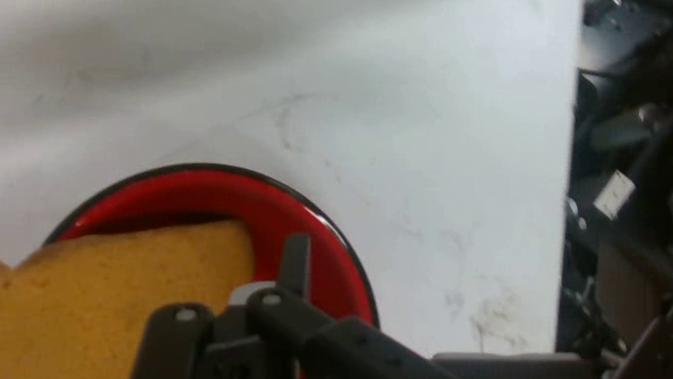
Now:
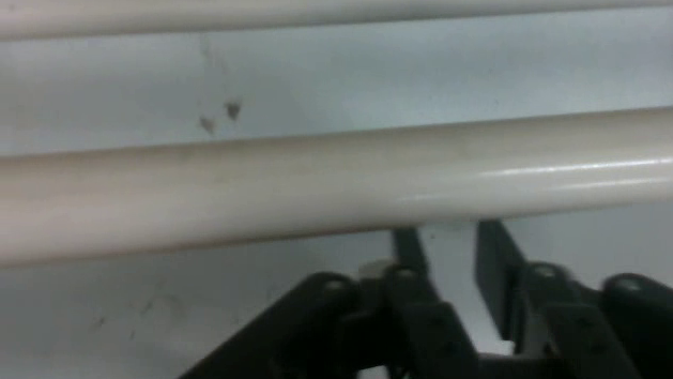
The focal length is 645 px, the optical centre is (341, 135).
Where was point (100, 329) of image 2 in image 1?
[38, 105]
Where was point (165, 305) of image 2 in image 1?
[76, 81]
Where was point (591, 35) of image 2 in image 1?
out of view
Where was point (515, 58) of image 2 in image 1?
out of view
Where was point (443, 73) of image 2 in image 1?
out of view
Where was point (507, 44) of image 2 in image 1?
out of view
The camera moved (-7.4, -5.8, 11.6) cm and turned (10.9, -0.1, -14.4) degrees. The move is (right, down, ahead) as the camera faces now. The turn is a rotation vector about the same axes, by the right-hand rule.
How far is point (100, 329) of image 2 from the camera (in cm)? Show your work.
In image 1: (38, 105)
Lens distortion: small
Without the rotation = (38, 105) rotated by (-10.9, 0.1, 14.4) degrees = (42, 152)
Shift in y = 152 - 329 = -177 px
Pixels from centre = 152 - 135 = 17 px
Depth = (focal length * move down - pixels from centre * move ahead) / shift = (645 * (-5.8) - 17 * 11.6) / (-177) = (-3741 - 197.2) / (-177) = -3938.2 / (-177) = 22.2 cm
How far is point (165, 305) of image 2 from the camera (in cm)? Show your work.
In image 1: (76, 81)
Lens distortion: small
Without the rotation = (76, 81) rotated by (-10.9, 0.1, 14.4) degrees = (86, 139)
Shift in y = 139 - 305 = -166 px
Pixels from centre = 139 - 135 = 4 px
Depth = (focal length * move down - pixels from centre * move ahead) / shift = (645 * (-5.8) - 4 * 11.6) / (-166) = (-3741 - 46.4) / (-166) = -3787.4 / (-166) = 22.8 cm
